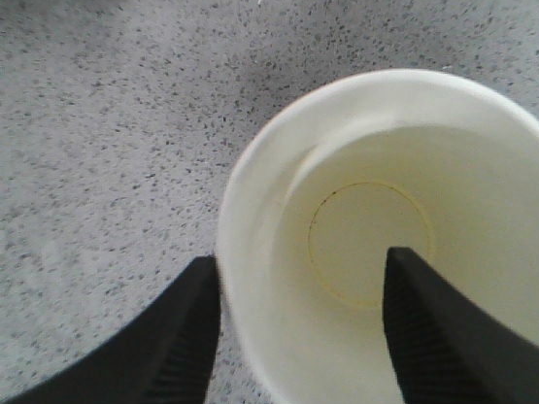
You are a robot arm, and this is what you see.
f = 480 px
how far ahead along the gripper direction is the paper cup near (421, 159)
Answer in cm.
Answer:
6.1
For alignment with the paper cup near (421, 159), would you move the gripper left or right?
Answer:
right
